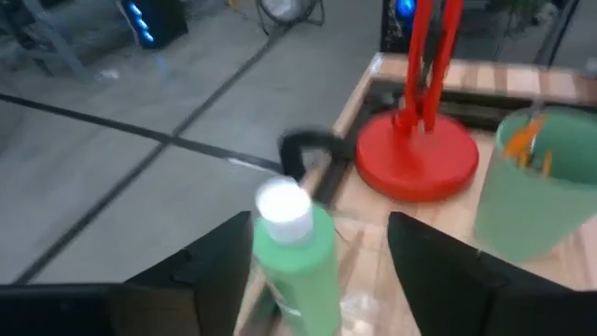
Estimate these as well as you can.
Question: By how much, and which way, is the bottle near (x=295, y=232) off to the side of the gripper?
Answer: Left 1.3 cm

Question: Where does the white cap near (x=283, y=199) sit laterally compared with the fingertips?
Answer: Left 2.0 cm

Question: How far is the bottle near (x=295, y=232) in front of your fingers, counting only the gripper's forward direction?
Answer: 4.5 cm

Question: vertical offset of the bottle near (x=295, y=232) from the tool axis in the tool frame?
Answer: Down 3.1 cm

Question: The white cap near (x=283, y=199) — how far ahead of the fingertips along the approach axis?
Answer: 5.4 cm

